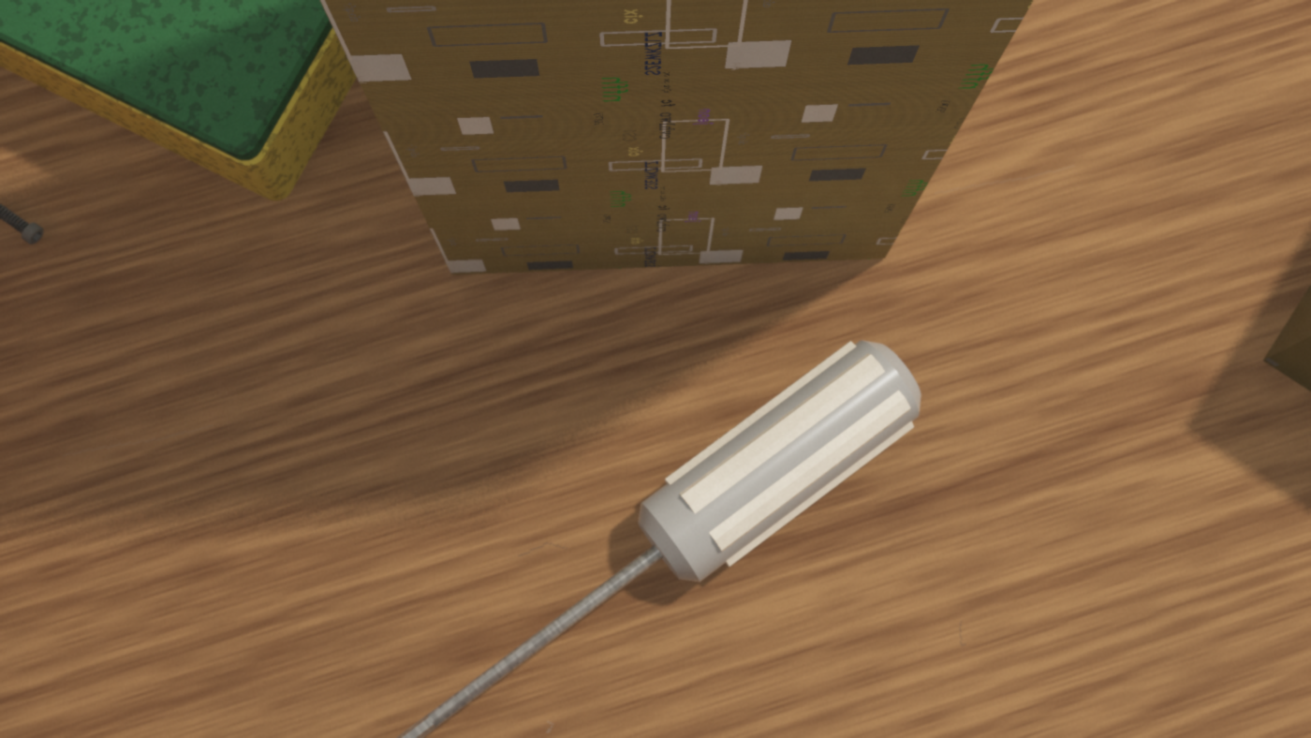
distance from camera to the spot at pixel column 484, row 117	253 millimeters
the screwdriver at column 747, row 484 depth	320 millimeters
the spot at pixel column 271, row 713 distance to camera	332 millimeters
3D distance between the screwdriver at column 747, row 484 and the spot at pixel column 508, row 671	63 millimeters
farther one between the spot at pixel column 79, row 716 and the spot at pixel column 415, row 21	The spot at pixel column 79, row 716
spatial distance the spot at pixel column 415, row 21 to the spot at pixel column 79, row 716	191 millimeters
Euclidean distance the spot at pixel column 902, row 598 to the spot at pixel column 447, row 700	100 millimeters
